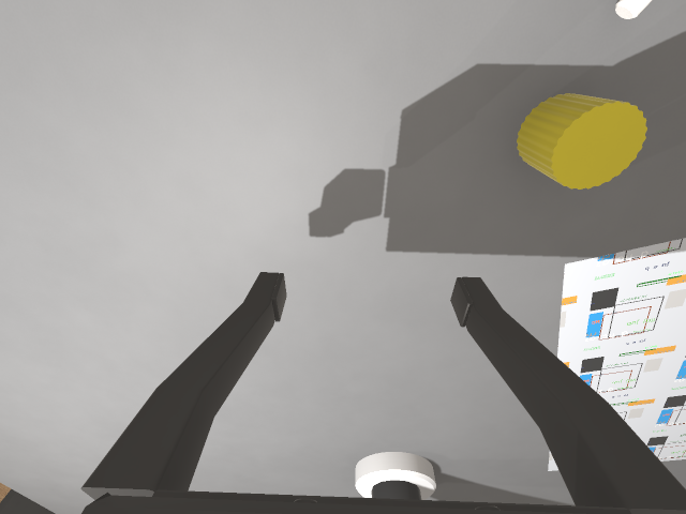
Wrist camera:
<question>Distance of point column 479, row 402 from the lens (metres)? Roughly is fine. Leave out the unit.</question>
<answer>0.27</answer>
<question>Determine whether the cap at column 581, row 138 is positioned at a distance of less than 0.05 m from the camera. Answer yes or no.</question>
<answer>no</answer>
<question>whether point column 304, row 232 is farther from the viewer than point column 548, row 117
Answer yes or no.</question>
<answer>yes</answer>
<question>Along the viewing direction, how far away is point column 623, row 186 (metres)? Roughly is fine. Leave out the unit.</question>
<answer>0.16</answer>
<question>Checking: how far is point column 392, row 224 from my camera right now (metres)? Roughly is fine. Leave out the unit.</question>
<answer>0.17</answer>
